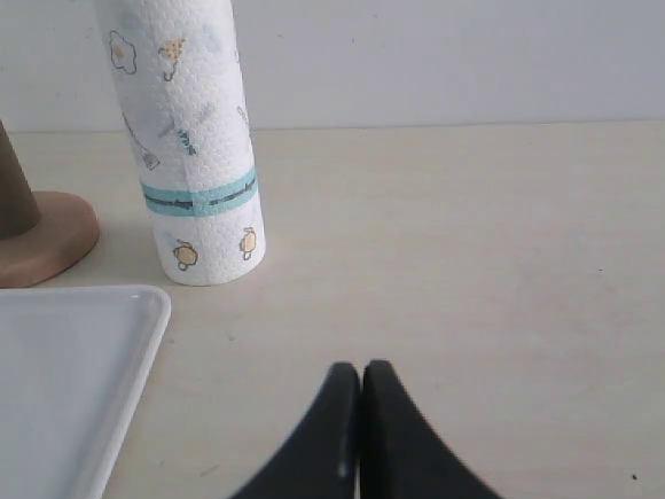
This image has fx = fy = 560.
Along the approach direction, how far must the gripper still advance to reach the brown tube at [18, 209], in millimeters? 342 mm.
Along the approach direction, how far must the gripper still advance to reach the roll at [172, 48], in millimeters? 255 mm.
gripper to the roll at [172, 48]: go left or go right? Left.
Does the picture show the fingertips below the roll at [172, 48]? Yes.
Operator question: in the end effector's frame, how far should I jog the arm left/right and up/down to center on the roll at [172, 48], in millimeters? 110 mm to the left, then 67 mm up.
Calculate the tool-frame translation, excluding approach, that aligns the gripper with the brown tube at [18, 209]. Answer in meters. 0.273 m to the left, then 0.055 m down.
